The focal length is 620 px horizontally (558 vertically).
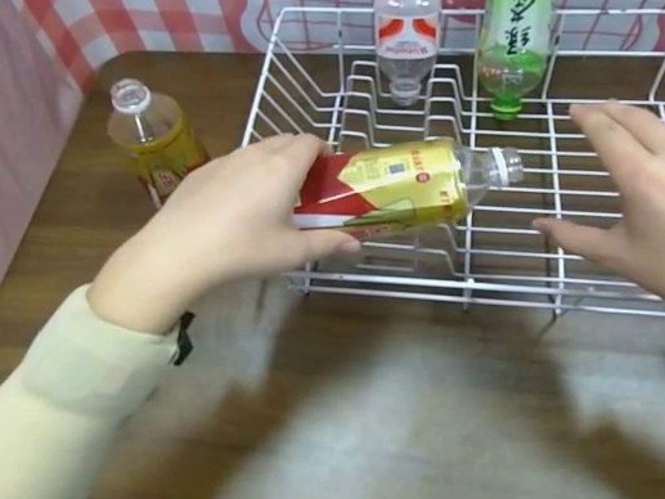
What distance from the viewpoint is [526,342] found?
0.544 metres

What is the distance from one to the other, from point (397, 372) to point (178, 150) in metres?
0.290

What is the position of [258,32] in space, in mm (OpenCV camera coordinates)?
(-88, -285, 718)

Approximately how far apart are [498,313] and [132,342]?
1.115ft

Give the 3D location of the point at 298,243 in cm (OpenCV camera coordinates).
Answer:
(-2.1, -0.5, 38.1)

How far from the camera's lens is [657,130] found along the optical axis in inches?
13.21

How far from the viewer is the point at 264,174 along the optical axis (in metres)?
0.367

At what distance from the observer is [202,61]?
765mm

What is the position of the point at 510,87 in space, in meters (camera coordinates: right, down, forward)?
(0.175, -0.177, 0.597)

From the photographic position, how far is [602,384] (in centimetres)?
52.4

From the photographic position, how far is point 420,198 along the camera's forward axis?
40.4 centimetres

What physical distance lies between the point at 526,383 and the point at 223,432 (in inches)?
10.10

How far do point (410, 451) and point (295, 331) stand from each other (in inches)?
5.85

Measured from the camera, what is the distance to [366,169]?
0.410 meters

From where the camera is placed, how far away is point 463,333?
556 millimetres

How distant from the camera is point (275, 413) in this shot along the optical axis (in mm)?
546

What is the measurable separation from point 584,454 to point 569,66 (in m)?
0.475

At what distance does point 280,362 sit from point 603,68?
0.514 metres
